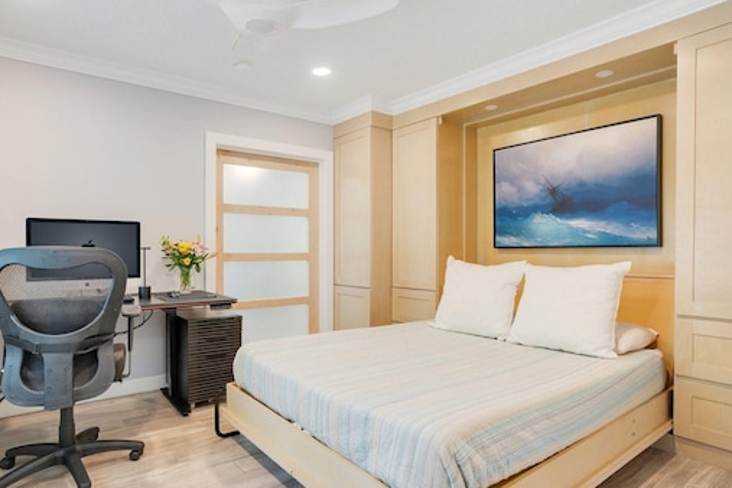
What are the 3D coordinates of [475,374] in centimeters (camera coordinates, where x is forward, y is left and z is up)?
(206, -51, -61)

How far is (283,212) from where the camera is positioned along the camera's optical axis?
4285 mm

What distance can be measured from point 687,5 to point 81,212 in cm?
401

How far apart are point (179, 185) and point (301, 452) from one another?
8.25 ft

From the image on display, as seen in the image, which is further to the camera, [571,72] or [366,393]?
[571,72]

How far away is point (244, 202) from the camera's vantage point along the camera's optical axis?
159 inches

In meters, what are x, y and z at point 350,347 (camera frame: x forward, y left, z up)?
(2.51, 0.10, -0.61)

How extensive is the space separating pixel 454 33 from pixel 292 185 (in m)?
2.13

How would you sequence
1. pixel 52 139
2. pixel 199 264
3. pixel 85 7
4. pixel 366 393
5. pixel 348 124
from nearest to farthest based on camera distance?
pixel 366 393 < pixel 85 7 < pixel 52 139 < pixel 199 264 < pixel 348 124

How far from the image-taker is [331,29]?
2786 mm

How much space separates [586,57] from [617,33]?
0.19m

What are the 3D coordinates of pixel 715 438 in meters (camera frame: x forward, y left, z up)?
(2.43, -1.85, -1.04)

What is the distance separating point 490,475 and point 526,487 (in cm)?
23

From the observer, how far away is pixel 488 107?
12.0 ft

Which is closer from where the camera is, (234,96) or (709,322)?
(709,322)

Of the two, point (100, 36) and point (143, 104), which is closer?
point (100, 36)

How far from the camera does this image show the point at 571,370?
220cm

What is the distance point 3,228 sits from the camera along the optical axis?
108 inches

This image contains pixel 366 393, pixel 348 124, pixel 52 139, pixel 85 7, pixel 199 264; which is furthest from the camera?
pixel 348 124

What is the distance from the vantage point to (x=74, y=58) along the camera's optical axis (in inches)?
118

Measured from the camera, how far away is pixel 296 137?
4.28m

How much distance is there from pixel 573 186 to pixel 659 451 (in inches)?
70.9

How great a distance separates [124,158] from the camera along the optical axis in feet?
10.7
